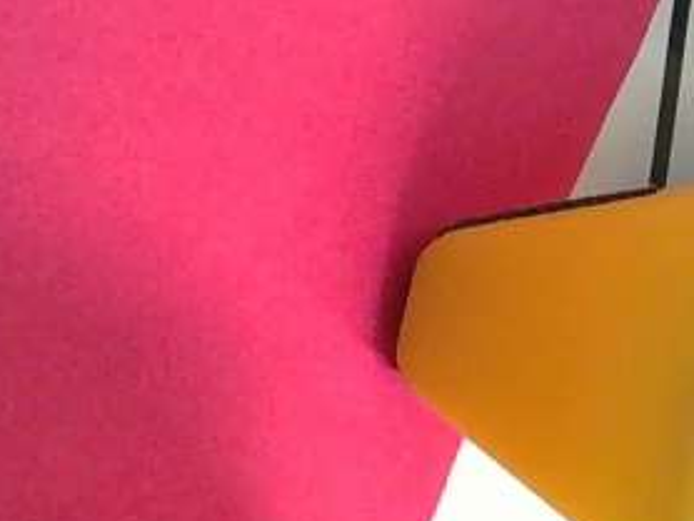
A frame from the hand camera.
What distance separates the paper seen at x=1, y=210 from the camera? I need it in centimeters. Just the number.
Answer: 7.1
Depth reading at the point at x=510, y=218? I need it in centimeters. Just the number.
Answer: 9.1
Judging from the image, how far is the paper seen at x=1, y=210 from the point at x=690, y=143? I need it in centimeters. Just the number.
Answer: 9.4
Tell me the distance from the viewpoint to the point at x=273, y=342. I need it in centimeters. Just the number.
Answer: 8.8
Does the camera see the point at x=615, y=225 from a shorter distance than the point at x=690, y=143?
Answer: Yep.
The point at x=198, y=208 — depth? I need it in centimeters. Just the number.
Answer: 8.2
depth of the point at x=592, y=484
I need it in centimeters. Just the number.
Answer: 7.8
